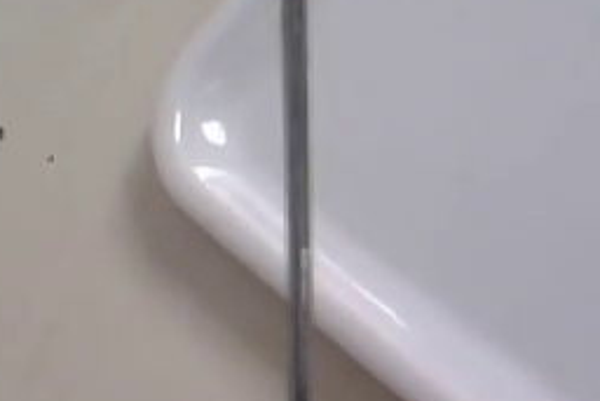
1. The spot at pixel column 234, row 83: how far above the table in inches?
0.0in
